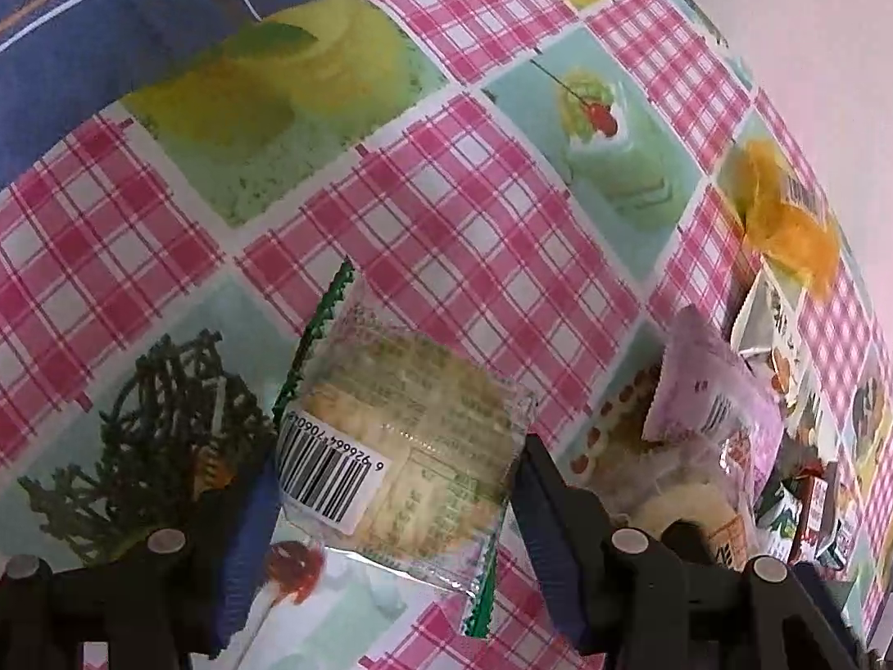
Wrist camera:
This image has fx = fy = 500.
the snack packet @ (x=401, y=440) - width - 2.1 inches
the snack packet @ (x=401, y=440) depth from viewpoint - 4.0 inches
